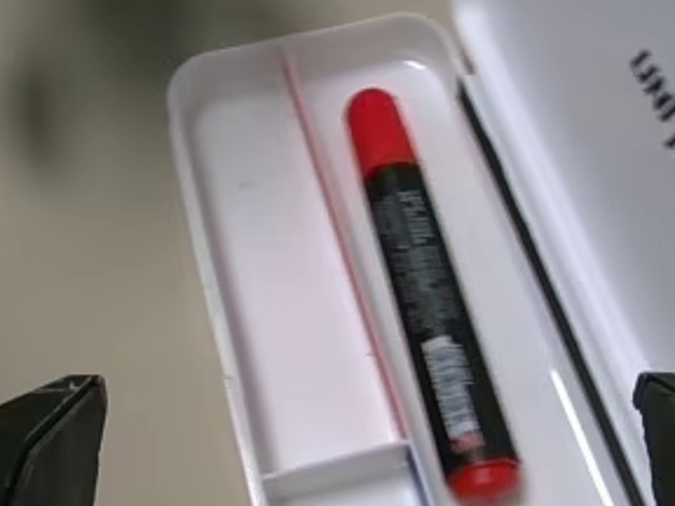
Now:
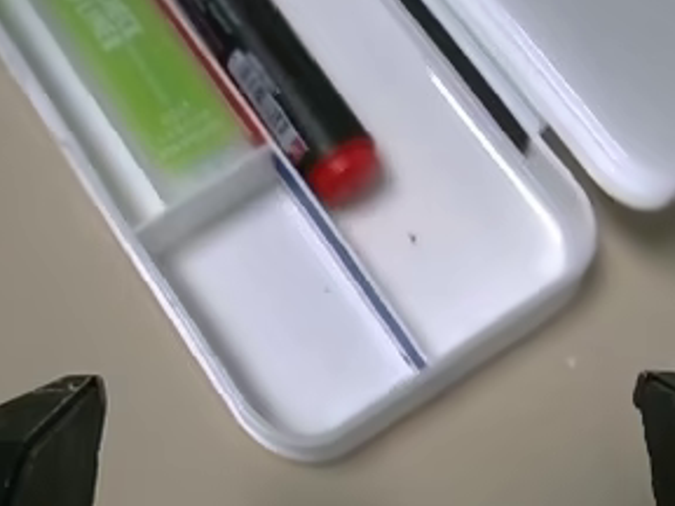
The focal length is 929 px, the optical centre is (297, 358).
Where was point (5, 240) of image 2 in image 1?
[147, 440]
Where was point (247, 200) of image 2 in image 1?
[372, 479]
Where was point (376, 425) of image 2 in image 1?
out of view
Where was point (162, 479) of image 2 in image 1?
out of view
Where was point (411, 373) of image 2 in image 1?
out of view
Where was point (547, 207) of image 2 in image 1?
out of view
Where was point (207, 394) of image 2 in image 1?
out of view
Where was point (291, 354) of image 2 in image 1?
out of view
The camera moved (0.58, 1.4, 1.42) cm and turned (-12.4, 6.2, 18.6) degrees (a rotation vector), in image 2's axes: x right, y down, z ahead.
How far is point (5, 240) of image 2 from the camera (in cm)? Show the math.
Same point in image 1: (147, 440)
Lens distortion: small
Corrected for the turn = (147, 440) rotated by (12.4, -6.2, -18.6) degrees = (46, 302)
Disparity in y = 302 − 240 = 62 px
Pixels from centre = 302 − 358 = -56 px
Depth = (focal length × move down − pixels from centre × move ahead) ÷ disparity = (929 × 1.4 − (-56) × 1.42) ÷ 62 = (1300.6 − (-79.52)) ÷ 62 = 1380.12 ÷ 62 = 22.3 cm
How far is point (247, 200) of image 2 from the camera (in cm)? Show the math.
Same point in image 1: (372, 479)
Lens distortion: small
Corrected for the turn = (372, 479) rotated by (12.4, -6.2, -18.6) degrees = (275, 266)
Disparity in y = 266 − 200 = 66 px
Pixels from centre = 266 − 358 = -92 px
Depth = (focal length × move down − pixels from centre × move ahead) ÷ disparity = (929 × 1.4 − (-92) × 1.42) ÷ 66 = (1300.6 − (-130.64)) ÷ 66 = 1431.24 ÷ 66 = 21.7 cm
